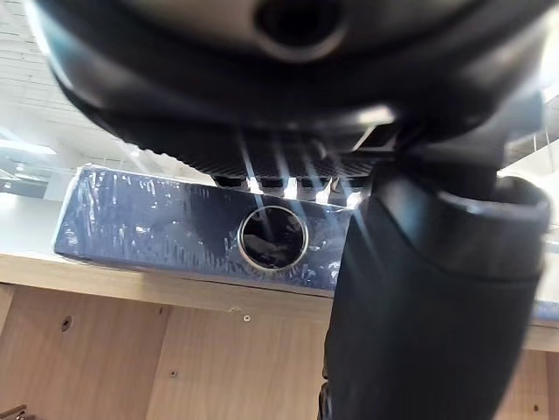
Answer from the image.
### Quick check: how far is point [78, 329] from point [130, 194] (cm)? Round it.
around 19 centimetres

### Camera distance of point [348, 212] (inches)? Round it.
around 4 inches

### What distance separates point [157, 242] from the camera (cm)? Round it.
around 11 centimetres

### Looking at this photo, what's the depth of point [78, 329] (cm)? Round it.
around 23 centimetres

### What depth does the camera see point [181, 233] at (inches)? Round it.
around 4 inches

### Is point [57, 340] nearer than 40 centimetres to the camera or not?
yes

